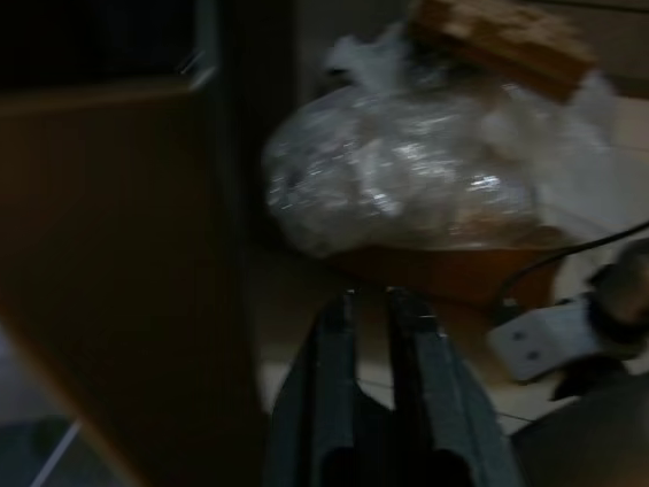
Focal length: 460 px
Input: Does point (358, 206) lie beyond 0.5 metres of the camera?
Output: yes
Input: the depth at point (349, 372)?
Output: 0.077 metres
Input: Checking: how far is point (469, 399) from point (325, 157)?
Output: 0.663 metres
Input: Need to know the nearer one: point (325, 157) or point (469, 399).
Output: point (469, 399)
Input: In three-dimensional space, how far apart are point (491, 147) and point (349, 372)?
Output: 0.694 metres
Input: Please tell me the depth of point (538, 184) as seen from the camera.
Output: 0.710 metres
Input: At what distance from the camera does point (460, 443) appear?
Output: 0.065 metres
